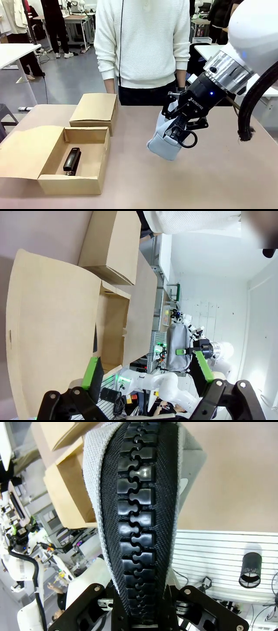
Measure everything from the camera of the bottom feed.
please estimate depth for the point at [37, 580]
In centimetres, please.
58.1
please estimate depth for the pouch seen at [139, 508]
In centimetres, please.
5.4
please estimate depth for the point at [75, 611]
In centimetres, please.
8.9
